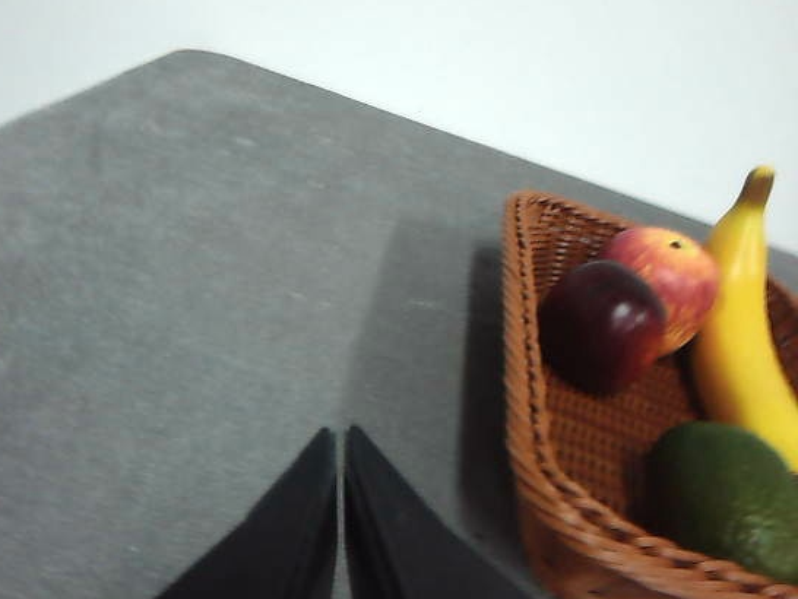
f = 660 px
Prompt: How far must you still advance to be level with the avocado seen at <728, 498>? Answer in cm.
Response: 9.6 centimetres

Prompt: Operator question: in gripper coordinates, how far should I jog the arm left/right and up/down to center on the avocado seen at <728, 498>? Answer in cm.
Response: 14.0 centimetres right, then 8.6 centimetres down

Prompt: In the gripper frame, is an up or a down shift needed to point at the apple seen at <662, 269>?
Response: down

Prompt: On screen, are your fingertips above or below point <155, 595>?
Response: above

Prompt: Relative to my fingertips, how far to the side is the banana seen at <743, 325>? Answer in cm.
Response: 22.7 centimetres right

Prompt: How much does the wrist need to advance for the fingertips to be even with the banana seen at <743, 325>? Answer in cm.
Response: 24.3 centimetres

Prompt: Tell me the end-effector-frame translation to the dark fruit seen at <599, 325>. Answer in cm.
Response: 12.9 centimetres right, then 6.4 centimetres down, then 20.1 centimetres forward

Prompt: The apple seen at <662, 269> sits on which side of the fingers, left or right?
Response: right

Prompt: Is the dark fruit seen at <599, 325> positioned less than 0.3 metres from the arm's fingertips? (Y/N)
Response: Y

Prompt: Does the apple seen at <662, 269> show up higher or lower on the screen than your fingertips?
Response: higher

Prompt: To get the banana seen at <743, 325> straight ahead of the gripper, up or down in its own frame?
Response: down

